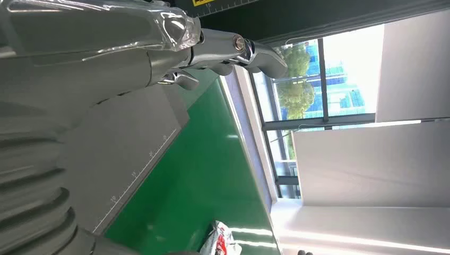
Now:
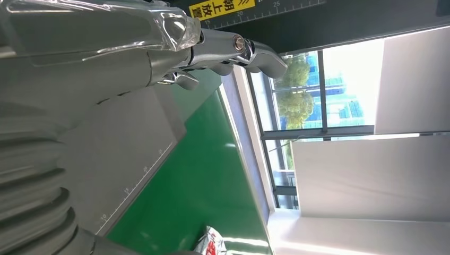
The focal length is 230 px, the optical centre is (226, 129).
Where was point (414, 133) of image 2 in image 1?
[416, 119]
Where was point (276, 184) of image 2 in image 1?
[278, 174]
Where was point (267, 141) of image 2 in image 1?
[268, 132]
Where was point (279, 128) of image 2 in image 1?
[280, 118]
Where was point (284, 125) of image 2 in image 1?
[285, 115]
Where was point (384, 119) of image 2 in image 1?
[386, 107]
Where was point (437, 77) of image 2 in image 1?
[439, 63]
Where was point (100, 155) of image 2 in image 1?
[106, 145]
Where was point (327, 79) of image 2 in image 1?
[327, 68]
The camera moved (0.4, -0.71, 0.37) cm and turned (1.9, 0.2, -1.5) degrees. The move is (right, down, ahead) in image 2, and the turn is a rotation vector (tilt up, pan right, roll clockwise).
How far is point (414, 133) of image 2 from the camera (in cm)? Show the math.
In image 1: (416, 119)
Lens distortion: small
With the camera's turn undone = (416, 119) rotated by (-1.9, -0.2, 1.5) degrees = (415, 132)
Shift in x = 415 − 414 = 1 px, too small to triangulate
Depth ≈ 219.1 cm
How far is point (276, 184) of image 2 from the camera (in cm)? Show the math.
In image 1: (278, 174)
Lens distortion: small
With the camera's turn undone = (278, 174) rotated by (-1.9, -0.2, 1.5) degrees = (276, 183)
Shift in y = 183 − 184 = -1 px, too small to triangulate
Depth ≈ 357.9 cm
